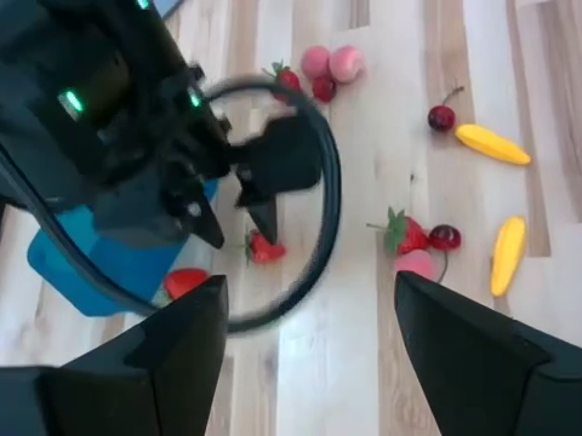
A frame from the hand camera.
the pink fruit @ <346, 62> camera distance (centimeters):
38.3
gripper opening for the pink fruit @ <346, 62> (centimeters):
3.3
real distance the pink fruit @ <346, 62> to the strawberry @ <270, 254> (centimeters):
20.2
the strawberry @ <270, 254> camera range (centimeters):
36.6
